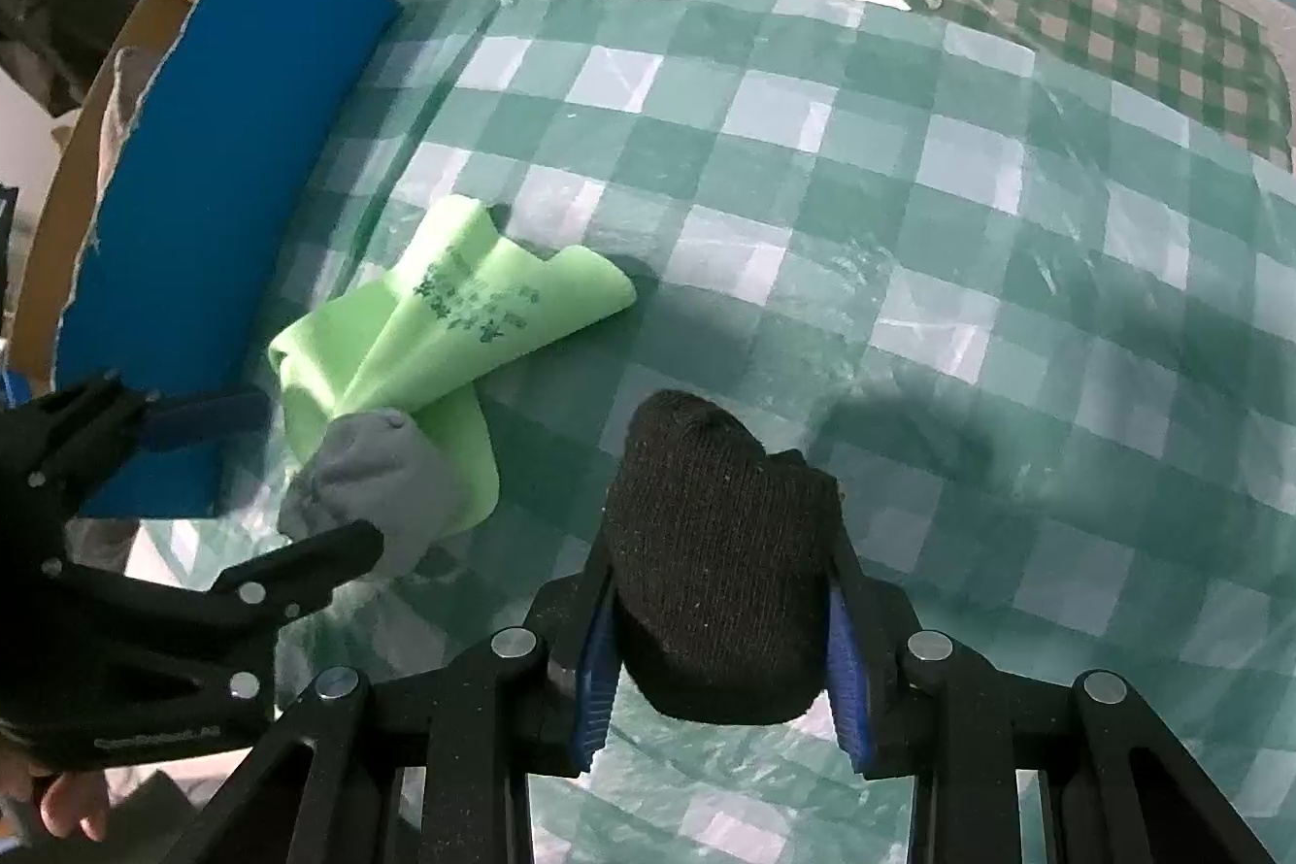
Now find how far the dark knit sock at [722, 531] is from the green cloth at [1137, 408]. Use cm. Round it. 15
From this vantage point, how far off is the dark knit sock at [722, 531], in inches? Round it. 4
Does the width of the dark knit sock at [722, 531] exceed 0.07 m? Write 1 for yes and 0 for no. 0
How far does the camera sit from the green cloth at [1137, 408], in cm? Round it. 16
